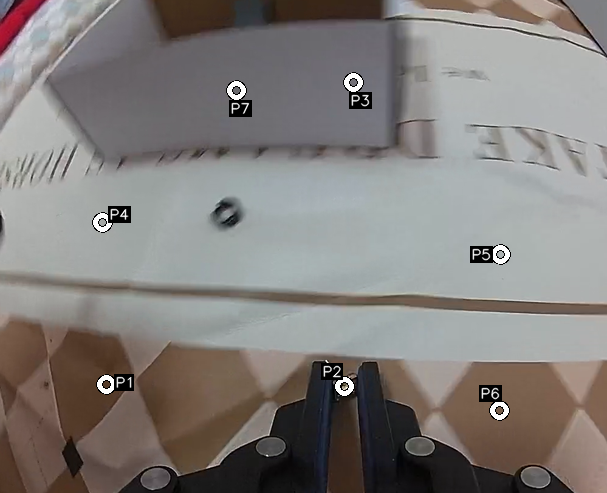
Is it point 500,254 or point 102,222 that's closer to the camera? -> Point 500,254
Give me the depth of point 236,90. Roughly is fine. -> 6 in
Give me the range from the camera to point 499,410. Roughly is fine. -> 4 in
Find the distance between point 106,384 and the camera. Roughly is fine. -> 6 in
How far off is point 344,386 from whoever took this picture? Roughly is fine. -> 5 in
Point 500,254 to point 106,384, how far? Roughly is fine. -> 7 in
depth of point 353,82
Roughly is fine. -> 6 in
